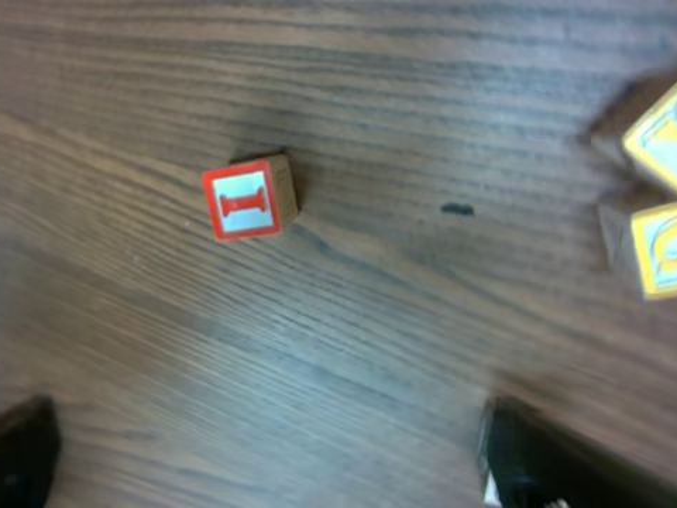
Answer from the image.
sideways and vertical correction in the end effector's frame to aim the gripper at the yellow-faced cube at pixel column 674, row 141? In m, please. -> right by 0.124 m, up by 0.044 m
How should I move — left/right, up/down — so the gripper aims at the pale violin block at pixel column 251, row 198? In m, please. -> left by 0.008 m, up by 0.014 m
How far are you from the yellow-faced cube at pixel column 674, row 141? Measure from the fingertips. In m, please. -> approximately 0.149 m
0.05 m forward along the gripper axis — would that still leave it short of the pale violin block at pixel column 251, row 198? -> yes
